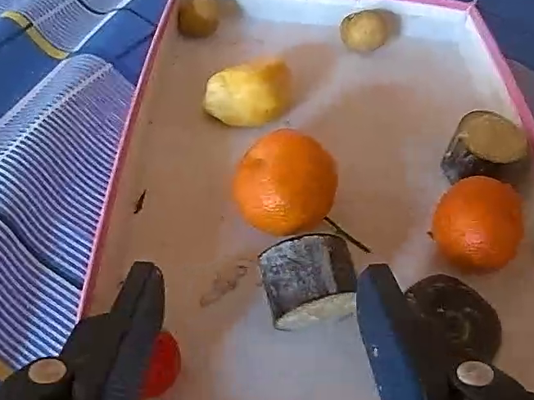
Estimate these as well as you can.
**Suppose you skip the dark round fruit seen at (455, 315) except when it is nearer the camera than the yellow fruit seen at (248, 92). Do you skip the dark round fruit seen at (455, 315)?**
no

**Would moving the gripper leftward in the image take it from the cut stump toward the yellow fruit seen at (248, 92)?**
yes

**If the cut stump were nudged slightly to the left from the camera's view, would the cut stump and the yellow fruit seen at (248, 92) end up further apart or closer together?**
closer together

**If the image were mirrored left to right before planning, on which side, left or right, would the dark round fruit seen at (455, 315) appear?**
left

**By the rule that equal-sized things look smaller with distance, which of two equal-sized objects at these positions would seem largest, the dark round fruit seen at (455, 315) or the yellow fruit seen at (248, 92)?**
the dark round fruit

